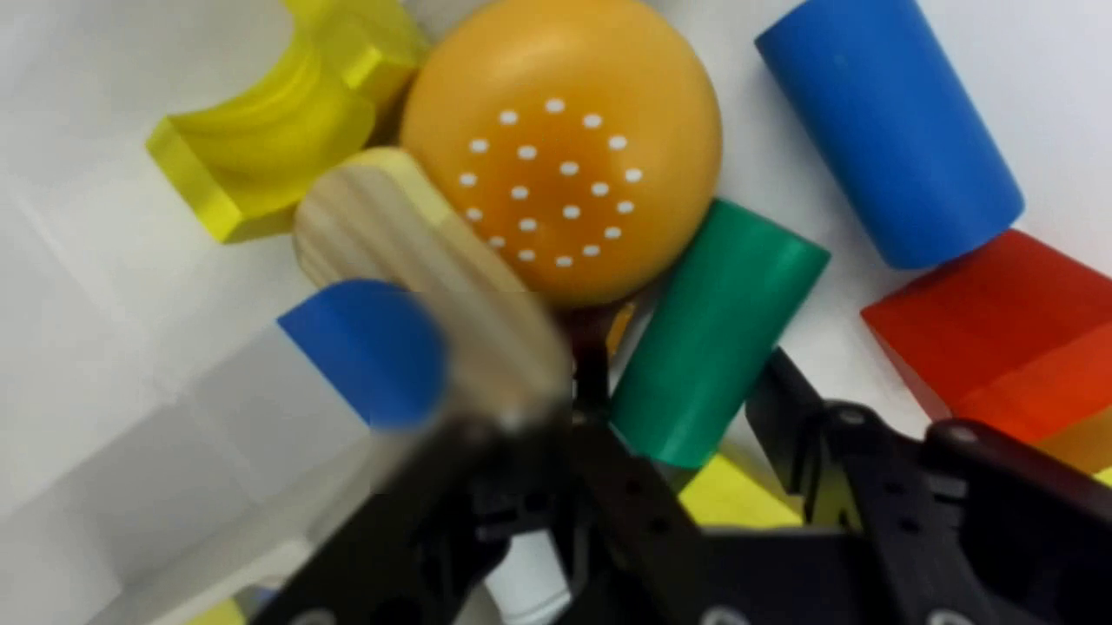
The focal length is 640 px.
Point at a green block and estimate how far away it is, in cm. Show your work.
Location: (721, 330)
Endpoints: (650, 311), (758, 375)
Apparent size = sqrt((758 - 650)^2 + (375 - 311)^2) = 126 px
Real size ≈ 3.0 cm
Depth = focal length * real size / apparent size = 640 * 3.0 / 126 = 15.2 cm
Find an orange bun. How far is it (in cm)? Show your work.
Location: (565, 156)
Endpoints: (473, 228), (682, 38)
Apparent size = sqrt((682 - 473)^2 + (228 - 38)^2) = 282 px
Real size ≈ 5.7 cm
Depth = focal length * real size / apparent size = 640 * 5.7 / 282 = 12.9 cm
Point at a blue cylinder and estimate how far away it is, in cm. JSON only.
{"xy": [895, 131], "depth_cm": 12.7}
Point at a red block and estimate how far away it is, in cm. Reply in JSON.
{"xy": [1000, 330], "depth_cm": 13.4}
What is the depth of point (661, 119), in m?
0.124
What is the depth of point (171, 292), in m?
0.193
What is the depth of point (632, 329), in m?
0.177
